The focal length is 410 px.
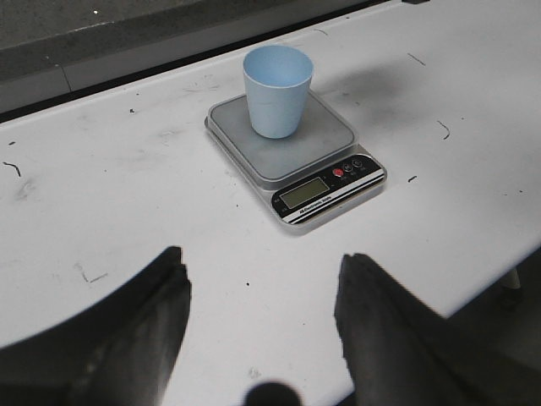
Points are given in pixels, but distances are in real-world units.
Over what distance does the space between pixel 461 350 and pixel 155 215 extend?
408 mm

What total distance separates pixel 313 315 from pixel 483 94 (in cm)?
43.6

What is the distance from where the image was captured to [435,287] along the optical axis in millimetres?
405

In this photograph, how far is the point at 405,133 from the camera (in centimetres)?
55.1

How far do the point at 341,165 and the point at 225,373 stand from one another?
251 mm

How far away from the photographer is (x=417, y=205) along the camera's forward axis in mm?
472

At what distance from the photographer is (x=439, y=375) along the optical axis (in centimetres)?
7.0

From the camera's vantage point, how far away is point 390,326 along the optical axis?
8.8cm

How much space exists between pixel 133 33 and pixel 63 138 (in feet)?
0.536

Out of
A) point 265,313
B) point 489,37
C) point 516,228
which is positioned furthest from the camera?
point 489,37

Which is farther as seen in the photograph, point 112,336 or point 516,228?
point 516,228

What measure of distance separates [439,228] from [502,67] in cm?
36.2

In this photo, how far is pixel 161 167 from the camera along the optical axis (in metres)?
0.494

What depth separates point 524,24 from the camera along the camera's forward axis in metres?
0.751

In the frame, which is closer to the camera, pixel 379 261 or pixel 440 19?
pixel 379 261

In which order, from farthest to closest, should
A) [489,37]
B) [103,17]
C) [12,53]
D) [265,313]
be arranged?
[489,37] > [103,17] > [12,53] > [265,313]

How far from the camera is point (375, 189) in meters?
0.479

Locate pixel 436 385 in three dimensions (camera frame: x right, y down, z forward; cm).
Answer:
(2.8, 3.4, 7.1)

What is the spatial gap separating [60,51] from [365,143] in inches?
15.63

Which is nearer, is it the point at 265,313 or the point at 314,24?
the point at 265,313

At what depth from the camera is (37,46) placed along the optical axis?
0.495 m

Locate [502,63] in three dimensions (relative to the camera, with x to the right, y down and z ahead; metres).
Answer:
(0.370, -0.194, 0.668)

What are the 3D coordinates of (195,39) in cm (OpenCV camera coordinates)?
(-11.2, -21.4, 61.6)
